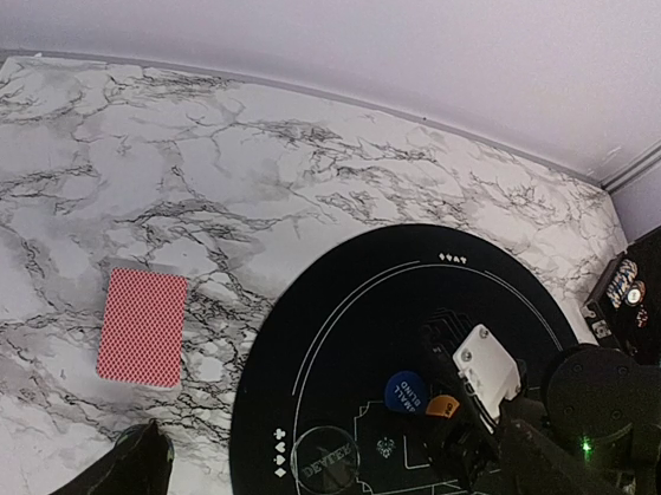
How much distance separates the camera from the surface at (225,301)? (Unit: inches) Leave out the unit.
13.2
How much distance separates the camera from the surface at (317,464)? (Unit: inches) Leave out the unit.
11.7
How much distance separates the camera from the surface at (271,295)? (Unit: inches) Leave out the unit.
13.9
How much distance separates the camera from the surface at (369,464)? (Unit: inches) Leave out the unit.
12.3
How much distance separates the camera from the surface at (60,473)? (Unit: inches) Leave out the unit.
8.7
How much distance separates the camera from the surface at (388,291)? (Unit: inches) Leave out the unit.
15.8
